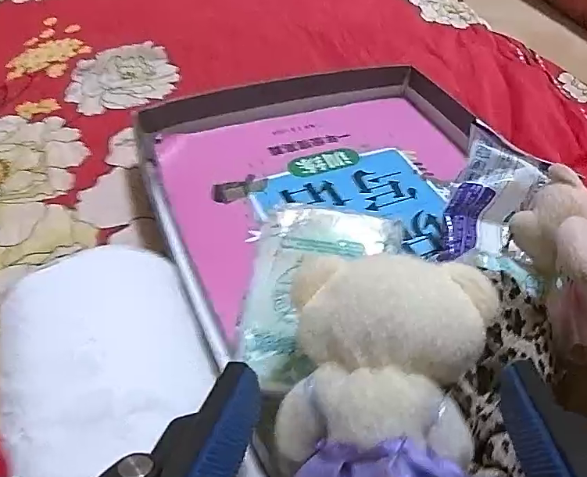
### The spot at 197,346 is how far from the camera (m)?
About 0.171 m.

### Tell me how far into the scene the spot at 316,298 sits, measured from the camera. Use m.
It's 0.145 m away.

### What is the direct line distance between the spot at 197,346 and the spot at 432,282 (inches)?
My estimate is 3.5 in.

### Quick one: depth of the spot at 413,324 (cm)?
Its depth is about 13.0 cm.

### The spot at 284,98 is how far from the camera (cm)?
Maybe 34.4 cm.

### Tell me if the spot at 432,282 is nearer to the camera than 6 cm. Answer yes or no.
No.

